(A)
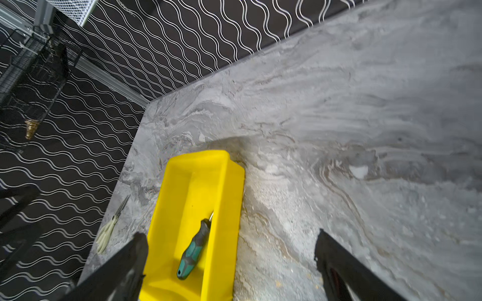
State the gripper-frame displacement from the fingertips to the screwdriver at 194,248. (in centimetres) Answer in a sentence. Move the gripper 7.1 centimeters to the left, 21.0 centimeters down and 13.9 centimeters forward.
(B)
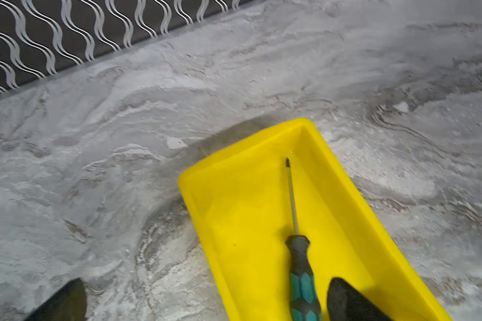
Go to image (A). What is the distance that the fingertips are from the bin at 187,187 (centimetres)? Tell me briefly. 34.3 centimeters away.
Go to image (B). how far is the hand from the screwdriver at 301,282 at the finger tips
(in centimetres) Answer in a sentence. The fingertips are 22.5 centimeters from the screwdriver at 301,282.
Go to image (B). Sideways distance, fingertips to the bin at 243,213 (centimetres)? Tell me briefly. 4.9 centimeters to the right, more or less.
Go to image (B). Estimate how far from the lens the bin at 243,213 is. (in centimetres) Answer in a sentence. I'd estimate 34.2 centimeters.
